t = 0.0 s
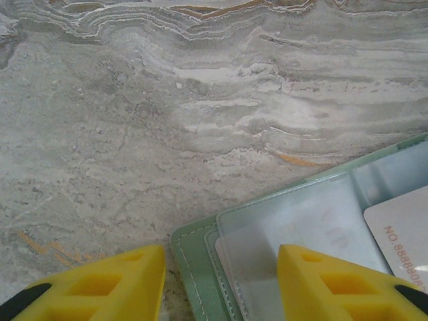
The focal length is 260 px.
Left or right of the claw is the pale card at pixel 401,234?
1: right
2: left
1: right
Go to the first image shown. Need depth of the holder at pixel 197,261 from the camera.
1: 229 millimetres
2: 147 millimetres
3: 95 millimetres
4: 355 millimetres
3: 95 millimetres
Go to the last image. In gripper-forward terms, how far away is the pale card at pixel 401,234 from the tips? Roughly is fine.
9 millimetres
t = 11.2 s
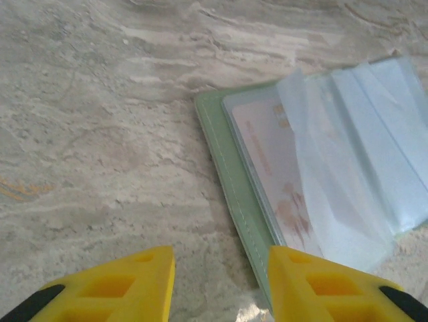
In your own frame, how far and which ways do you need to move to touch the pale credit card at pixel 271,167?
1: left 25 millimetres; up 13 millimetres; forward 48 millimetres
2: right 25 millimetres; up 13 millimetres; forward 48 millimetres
2: right 25 millimetres; up 13 millimetres; forward 48 millimetres
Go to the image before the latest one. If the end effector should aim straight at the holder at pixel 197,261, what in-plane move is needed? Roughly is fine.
left 8 millimetres; down 2 millimetres
